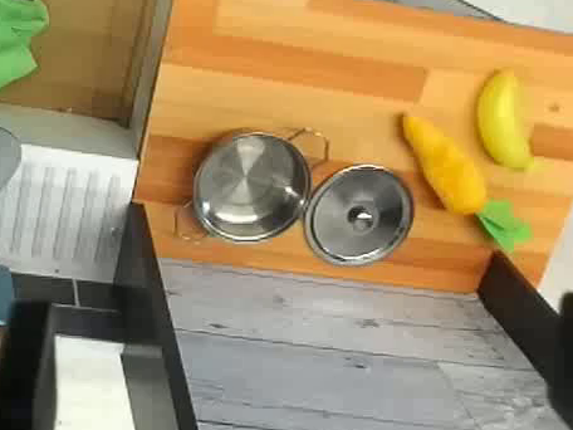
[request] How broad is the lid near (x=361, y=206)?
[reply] Just about 0.096 m.
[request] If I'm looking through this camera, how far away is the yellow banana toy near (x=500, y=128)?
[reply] The depth is 0.789 m.
